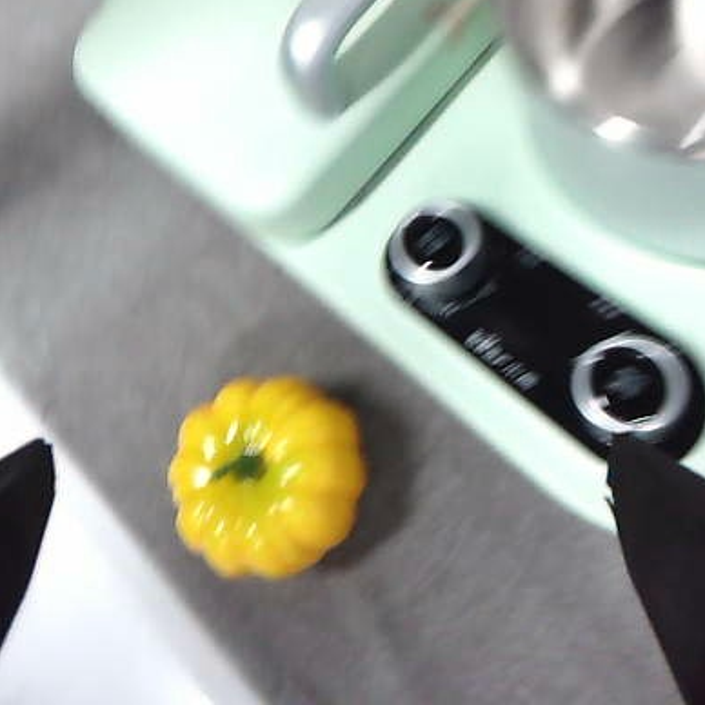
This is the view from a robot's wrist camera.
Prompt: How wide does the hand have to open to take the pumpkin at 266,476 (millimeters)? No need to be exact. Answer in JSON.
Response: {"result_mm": 80}

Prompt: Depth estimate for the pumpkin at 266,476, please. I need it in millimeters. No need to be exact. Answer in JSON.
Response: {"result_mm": 318}

